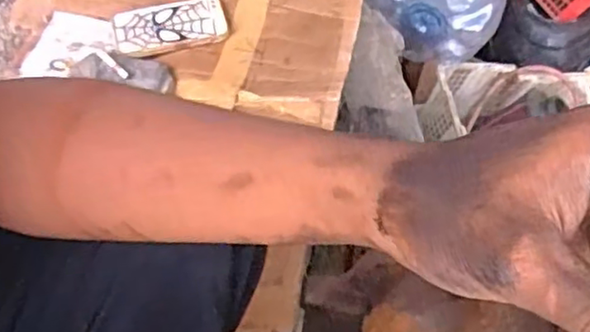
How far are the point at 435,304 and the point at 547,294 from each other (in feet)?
1.152

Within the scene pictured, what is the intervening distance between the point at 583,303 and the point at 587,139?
51 millimetres

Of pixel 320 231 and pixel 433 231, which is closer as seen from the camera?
pixel 433 231

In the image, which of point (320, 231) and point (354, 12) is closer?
point (320, 231)

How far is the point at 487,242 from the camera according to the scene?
0.196 metres

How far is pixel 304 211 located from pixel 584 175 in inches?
4.26

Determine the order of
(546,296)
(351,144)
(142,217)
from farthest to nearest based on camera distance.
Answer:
(142,217) → (351,144) → (546,296)

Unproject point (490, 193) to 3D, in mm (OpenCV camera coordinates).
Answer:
(63, 9, 202)

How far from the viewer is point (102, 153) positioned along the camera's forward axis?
0.297 metres

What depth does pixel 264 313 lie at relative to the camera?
65.3cm

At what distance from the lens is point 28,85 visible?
0.338 m

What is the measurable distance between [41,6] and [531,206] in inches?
34.49

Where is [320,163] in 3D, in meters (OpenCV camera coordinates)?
(0.010, -0.001, 0.250)

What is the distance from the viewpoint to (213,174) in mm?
279

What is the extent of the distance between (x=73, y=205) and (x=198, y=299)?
0.416 ft

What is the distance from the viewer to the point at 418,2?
1.077 m

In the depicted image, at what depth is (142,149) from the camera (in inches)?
11.54

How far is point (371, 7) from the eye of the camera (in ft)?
3.571

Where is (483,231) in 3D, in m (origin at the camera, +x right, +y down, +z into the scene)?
(0.059, 0.021, 0.198)

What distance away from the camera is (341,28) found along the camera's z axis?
924mm

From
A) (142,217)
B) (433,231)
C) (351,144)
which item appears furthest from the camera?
(142,217)

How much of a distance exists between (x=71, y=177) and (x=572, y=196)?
21.6 cm

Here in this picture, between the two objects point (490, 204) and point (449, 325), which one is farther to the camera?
point (449, 325)
